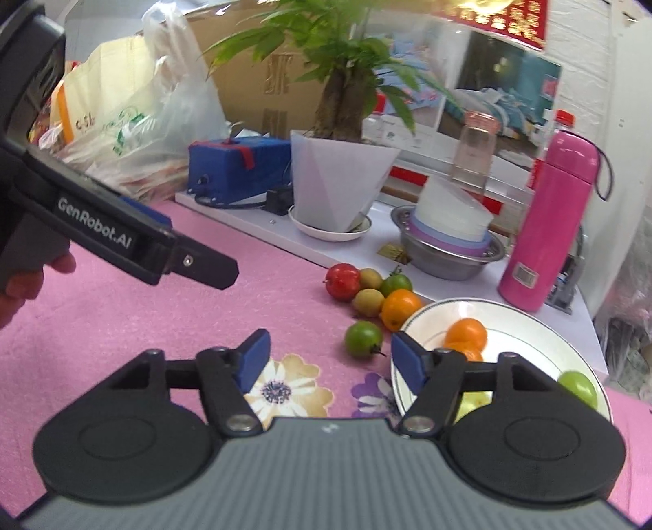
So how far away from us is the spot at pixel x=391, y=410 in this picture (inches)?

The camera is 7.4 inches from the spot at pixel x=391, y=410.

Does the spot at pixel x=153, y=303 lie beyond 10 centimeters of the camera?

yes

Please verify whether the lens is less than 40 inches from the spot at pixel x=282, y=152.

yes

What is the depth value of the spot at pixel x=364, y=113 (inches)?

Estimated at 12.4 inches.

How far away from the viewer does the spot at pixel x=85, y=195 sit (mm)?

It's about 85 millimeters away.

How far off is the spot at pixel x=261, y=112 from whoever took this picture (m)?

I'd say 0.665 meters.

